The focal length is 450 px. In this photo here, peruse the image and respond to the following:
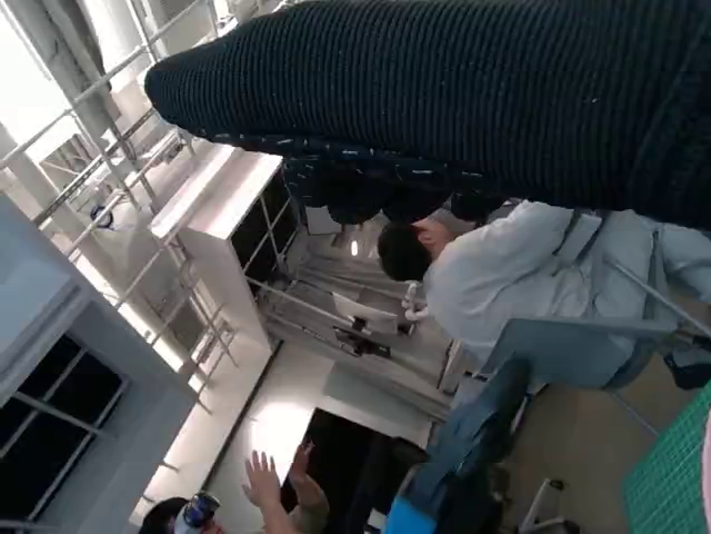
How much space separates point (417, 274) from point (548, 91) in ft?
3.940

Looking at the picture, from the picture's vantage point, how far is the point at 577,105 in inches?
2.42

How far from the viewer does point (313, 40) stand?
7.5 centimetres

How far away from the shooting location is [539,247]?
3.465 feet

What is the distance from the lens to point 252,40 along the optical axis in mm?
81

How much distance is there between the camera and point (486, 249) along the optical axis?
1.104 metres

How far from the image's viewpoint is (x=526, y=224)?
40.39 inches

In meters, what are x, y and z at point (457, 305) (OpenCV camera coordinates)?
(0.274, 0.106, 1.189)

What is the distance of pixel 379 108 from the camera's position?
73mm

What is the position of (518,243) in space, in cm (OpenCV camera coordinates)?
(38.8, -5.3, 105.6)

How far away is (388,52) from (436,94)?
0.010 metres

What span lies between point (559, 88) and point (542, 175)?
1.2 cm

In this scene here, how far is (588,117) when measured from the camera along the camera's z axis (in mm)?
61

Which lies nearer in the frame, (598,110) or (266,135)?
(598,110)

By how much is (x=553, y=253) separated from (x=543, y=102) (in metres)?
1.099
